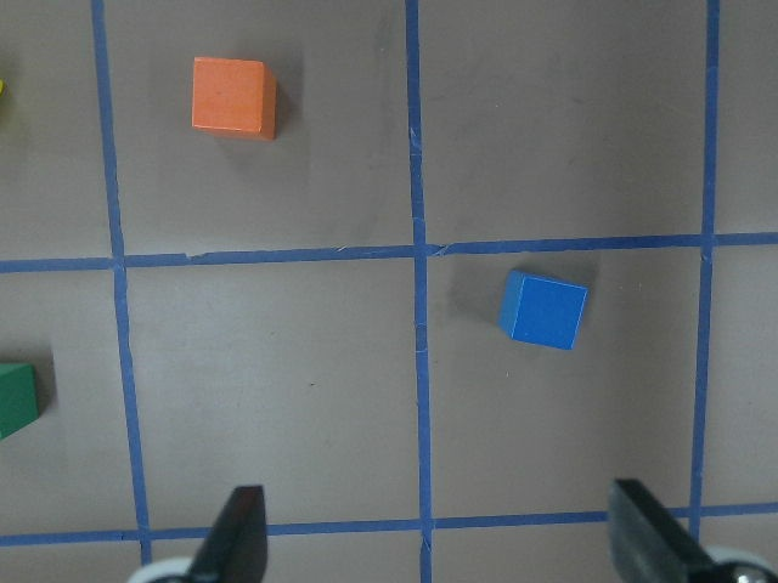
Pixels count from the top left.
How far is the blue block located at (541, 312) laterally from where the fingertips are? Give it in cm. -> right: 9.8
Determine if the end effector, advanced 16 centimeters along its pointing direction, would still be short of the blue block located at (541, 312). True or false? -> true
